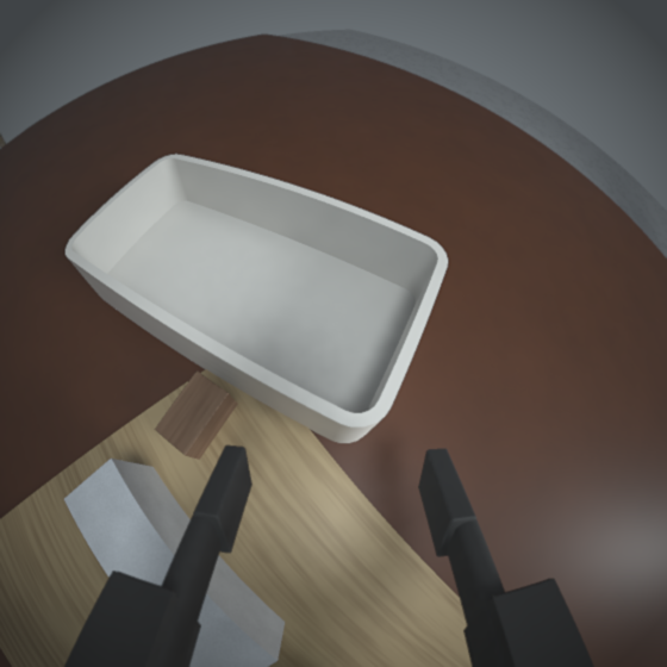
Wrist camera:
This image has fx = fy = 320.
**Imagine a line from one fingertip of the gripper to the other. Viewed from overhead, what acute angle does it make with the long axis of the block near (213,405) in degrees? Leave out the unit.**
61

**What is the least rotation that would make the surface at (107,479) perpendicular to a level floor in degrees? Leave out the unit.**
90

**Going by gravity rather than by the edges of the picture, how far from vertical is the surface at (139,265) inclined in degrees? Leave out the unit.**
90

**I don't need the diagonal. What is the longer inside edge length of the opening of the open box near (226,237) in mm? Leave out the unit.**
221

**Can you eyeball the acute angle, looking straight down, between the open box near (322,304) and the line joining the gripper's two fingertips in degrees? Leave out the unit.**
26

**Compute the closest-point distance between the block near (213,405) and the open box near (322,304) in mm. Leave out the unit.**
7

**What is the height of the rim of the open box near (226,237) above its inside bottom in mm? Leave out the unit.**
47

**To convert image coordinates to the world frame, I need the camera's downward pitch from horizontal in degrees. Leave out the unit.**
63

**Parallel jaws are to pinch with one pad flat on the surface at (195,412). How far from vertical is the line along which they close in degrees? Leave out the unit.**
0

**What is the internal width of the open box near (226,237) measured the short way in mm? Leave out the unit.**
107

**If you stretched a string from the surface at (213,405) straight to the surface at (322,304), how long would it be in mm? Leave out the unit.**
94

